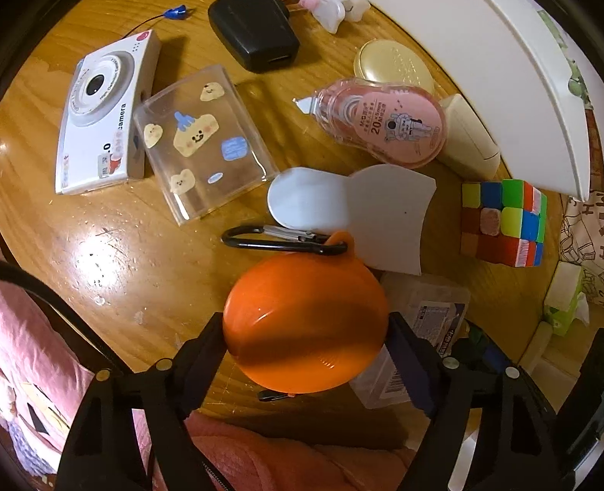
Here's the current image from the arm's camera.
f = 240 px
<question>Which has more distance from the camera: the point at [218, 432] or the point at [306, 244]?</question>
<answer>point at [218, 432]</answer>
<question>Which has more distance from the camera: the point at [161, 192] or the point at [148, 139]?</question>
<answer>point at [161, 192]</answer>
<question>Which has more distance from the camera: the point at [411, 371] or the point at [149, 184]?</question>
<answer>point at [149, 184]</answer>
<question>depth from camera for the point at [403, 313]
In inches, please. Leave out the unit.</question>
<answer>4.3</answer>
